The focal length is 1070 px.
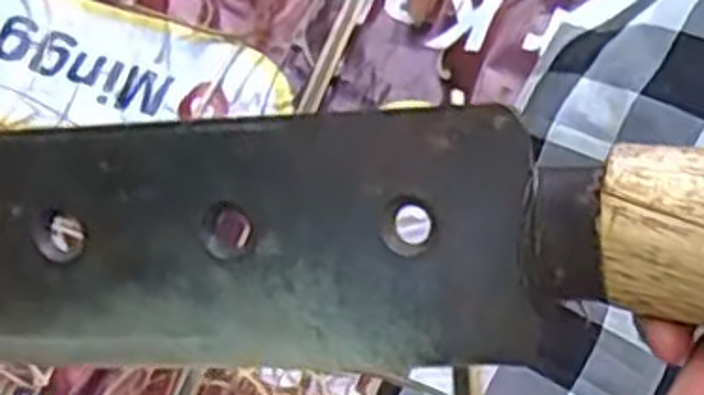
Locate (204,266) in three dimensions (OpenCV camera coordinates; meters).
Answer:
(-0.040, 0.019, 0.305)

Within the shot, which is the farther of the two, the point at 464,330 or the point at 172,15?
the point at 172,15

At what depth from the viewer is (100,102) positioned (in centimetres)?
68.8

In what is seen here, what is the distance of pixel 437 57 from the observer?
66.8 centimetres

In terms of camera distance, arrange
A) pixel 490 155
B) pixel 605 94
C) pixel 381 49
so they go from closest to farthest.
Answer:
pixel 490 155
pixel 605 94
pixel 381 49

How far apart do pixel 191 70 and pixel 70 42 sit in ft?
0.271

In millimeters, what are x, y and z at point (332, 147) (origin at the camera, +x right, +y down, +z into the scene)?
(-5, -13, 288)

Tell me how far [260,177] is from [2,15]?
478 mm

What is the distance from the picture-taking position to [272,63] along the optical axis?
67.9cm

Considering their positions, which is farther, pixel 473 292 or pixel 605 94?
pixel 605 94

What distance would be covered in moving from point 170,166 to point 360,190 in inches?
2.18

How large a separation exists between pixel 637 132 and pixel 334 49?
31.1 cm

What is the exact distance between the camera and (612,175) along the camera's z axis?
0.816ft

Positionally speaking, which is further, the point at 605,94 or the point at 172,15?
the point at 172,15

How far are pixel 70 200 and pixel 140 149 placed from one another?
0.028 metres

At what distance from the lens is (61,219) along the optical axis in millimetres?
324

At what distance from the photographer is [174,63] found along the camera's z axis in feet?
2.259

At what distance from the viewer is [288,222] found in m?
0.295

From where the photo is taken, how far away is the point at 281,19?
2.276 ft

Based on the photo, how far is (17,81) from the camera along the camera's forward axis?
0.700 metres

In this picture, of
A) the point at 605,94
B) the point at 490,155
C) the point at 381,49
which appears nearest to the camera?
the point at 490,155

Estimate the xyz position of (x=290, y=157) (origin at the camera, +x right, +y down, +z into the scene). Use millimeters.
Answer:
(-15, -10, 292)

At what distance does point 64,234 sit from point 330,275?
0.270 ft
